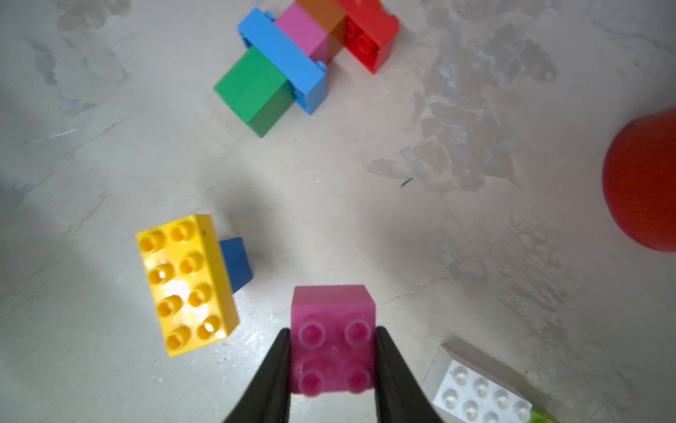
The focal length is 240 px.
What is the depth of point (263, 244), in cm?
18.6
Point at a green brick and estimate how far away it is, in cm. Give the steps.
Pixel: (254, 89)
Edges: (235, 113), (278, 69)
Span in the image = √((278 − 235)² + (113 − 69)²) = 62 px
True span ≈ 4.0 cm
Distance from the camera = focal length × true span ÷ span in the image = 240 × 4.0 ÷ 62 = 15.5 cm
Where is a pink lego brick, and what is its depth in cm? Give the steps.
Pixel: (334, 310)
Edges: (291, 340), (373, 340)
Span in the image = 373 − 291 = 82 px
True span ≈ 2.9 cm
Distance from the camera = focal length × true span ÷ span in the image = 240 × 2.9 ÷ 82 = 8.5 cm
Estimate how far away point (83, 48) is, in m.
0.187
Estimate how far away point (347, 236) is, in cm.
18.9
